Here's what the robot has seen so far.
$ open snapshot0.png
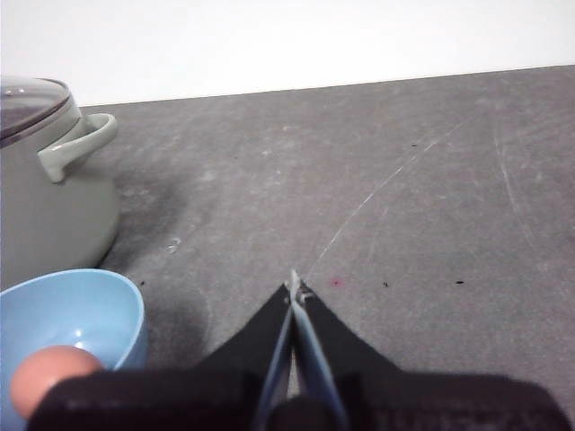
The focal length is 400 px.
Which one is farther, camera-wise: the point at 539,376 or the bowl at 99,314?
the bowl at 99,314
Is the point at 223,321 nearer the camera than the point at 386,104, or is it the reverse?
the point at 223,321
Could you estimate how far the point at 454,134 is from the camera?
51.5 cm
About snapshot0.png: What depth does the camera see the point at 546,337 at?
25.2 cm
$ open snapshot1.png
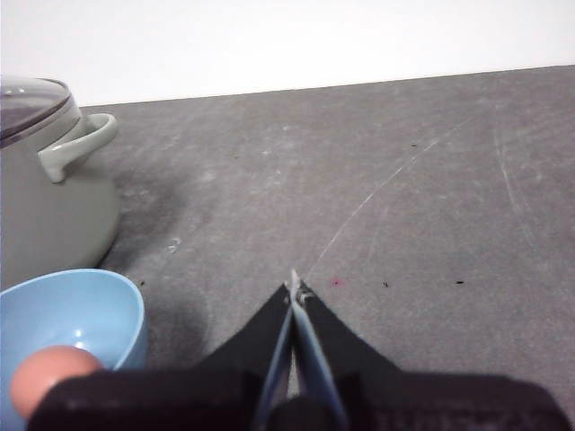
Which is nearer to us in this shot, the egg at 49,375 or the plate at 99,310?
the egg
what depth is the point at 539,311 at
26.9 cm
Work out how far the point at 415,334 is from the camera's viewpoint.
26.5 cm
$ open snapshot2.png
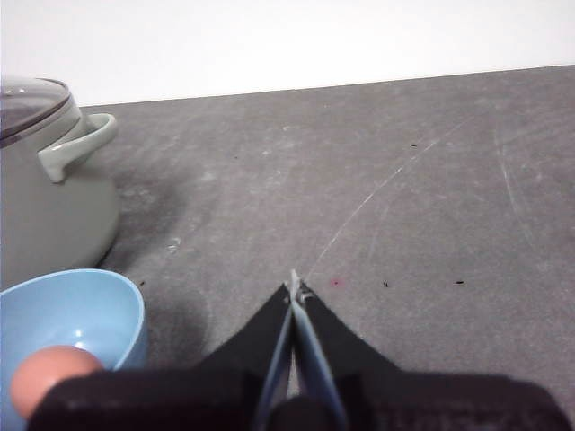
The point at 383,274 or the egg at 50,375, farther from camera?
the point at 383,274
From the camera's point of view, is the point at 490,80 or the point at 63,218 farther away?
the point at 490,80
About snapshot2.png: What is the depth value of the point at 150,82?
77.8 cm
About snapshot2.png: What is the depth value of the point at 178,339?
28.4 cm
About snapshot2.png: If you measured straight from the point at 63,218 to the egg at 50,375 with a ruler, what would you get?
12.1 cm
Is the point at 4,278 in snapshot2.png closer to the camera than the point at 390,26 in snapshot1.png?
yes
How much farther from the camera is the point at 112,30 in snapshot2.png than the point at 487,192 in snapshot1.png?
33.1 cm
